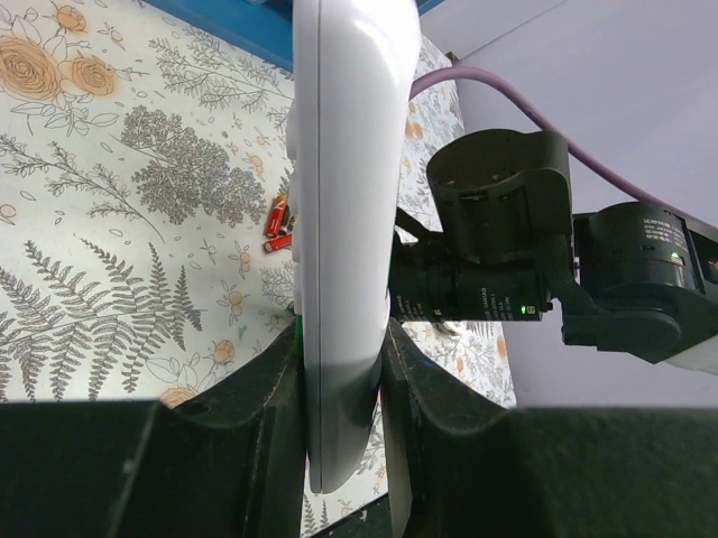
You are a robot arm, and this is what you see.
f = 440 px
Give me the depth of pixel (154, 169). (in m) 0.32
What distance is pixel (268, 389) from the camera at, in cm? 9
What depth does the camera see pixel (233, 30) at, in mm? 398
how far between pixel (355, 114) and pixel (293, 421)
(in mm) 65
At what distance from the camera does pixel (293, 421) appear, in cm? 10
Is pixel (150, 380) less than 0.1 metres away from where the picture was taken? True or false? False
